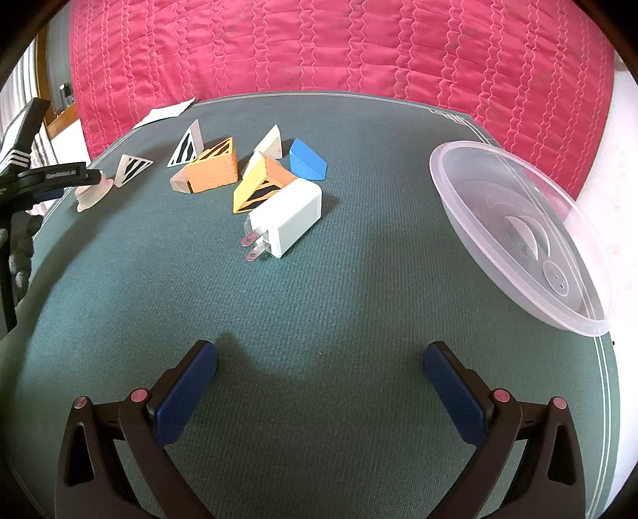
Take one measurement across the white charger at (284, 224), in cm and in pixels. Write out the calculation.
Physical span ≈ 3.1 cm
Opposite edges: (262, 202), (298, 238)
Apparent span = √((298 - 262)² + (238 - 202)²) = 51 px
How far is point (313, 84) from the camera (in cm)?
41.5
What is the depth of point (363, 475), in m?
0.078
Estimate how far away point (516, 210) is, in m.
0.187
